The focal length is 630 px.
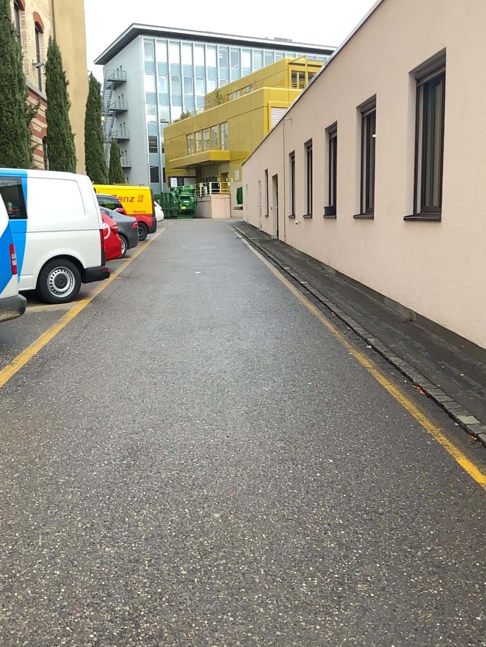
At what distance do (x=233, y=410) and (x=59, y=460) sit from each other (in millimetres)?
1284

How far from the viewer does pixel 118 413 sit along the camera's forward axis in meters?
4.40

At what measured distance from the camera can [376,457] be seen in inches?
148

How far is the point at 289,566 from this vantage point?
2681mm

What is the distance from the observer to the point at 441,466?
12.0 feet

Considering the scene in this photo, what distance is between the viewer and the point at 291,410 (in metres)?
4.46

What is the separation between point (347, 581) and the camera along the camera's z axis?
2.59m

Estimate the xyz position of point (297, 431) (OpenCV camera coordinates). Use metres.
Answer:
(0.36, 0.71, 4.12)

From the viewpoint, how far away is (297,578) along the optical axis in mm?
2601

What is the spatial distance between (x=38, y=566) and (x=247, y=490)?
112cm

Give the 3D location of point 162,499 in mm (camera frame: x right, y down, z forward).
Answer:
(-412, 900, 3241)

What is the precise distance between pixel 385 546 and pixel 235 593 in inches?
29.9

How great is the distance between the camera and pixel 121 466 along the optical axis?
3599 millimetres

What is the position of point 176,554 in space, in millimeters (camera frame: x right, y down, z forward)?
(-286, 1007, 2760)

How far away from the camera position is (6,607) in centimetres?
241

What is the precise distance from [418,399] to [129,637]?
10.3 feet
